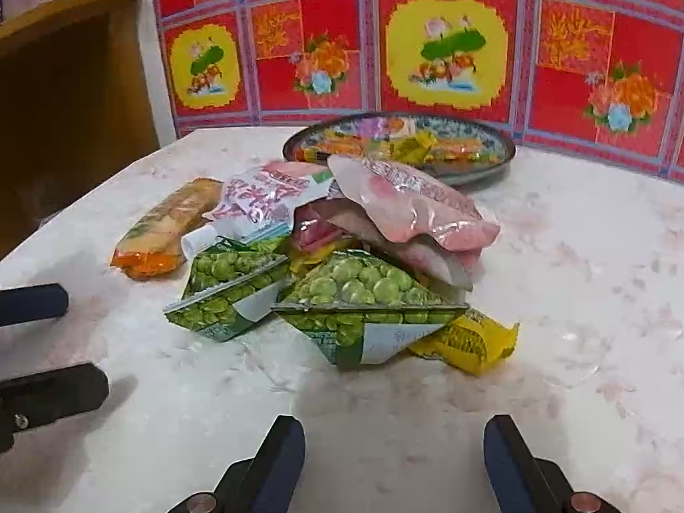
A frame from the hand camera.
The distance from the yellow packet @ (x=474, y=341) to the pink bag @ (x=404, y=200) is 5.5 cm.
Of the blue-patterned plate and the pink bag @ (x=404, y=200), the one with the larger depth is the blue-patterned plate.
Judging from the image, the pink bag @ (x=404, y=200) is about 6.4 cm long.
